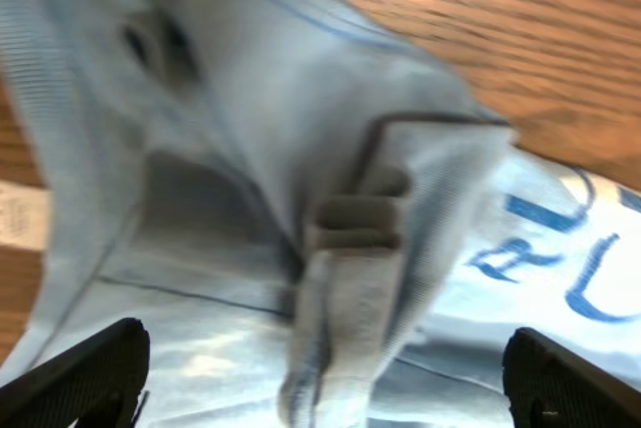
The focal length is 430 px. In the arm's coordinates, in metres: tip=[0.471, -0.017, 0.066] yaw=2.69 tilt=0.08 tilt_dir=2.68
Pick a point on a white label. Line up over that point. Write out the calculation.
White label: at (13, 206)
Spot straight below the gripper: (316, 237)
Error right in the image ≈ -0.107 m
Error up in the image ≈ -0.002 m
Image right, in the arm's axes = (cos(yaw), sin(yaw)) = (cos(2.69), sin(2.69)) = (-0.900, 0.436)
Image up, in the arm's axes = (-sin(yaw), cos(yaw)) = (-0.436, -0.900)
Move = error right × image right + error up × image up = -0.107 × (-0.900, 0.436) + (-0.002) × (-0.436, -0.900) = (0.097, -0.045) m
Goal = tip + move = (0.471, -0.017) + (0.097, -0.045) = (0.568, -0.062) m
Distance to move = √(0.097² + (-0.045)²) = 0.107 m
Lined up to begin with (within 0.02 m)? 0.107 ≥ 0.02, so no
